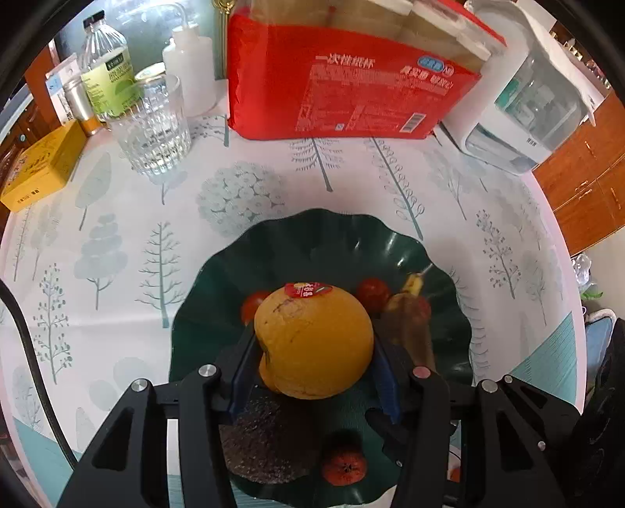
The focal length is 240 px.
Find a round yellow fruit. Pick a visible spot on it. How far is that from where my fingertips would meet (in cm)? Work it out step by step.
Where the fingertips would meet: pixel (310, 327), depth ≈ 13.1 cm
Round yellow fruit: pixel (315, 341), depth ≈ 8.4 cm
Ahead = object depth - fingertip depth = 8.4 - 13.1 = -4.7 cm
Right of the fingertips ≈ 0.2 cm
Down from the fingertips ≈ -0.7 cm
Distance = √(ahead² + right² + down²) = √((-4.7)² + 0.2² + (-0.7)²) = 4.8 cm
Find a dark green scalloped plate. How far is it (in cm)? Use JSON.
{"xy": [322, 245], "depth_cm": 19.1}
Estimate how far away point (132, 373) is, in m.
0.141
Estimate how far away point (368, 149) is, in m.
0.264
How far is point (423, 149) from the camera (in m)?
0.288
